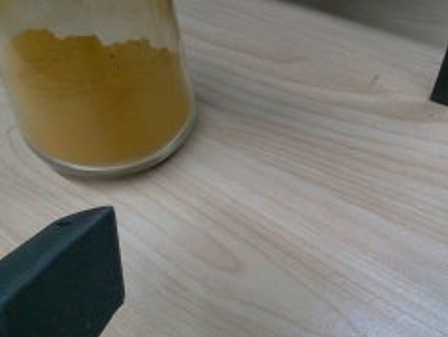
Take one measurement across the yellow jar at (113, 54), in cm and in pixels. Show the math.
Real span ~ 5.1 cm
Endpoints: (1, 78), (180, 40)
Span in pixels = sqrt((180 - 1)**2 + (78 - 40)**2) = 183 px
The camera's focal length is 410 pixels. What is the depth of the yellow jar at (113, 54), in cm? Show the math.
Distance from the camera = focal length * real span / span in pixels = 410 * 5.1 / 183 = 11.4 cm
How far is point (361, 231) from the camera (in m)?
0.127
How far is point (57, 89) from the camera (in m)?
0.111
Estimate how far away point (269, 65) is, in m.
0.184
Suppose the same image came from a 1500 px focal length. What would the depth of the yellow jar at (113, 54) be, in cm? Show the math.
Distance from the camera = focal length * real span / span in pixels = 1500 * 5.1 / 183 = 41.8 cm
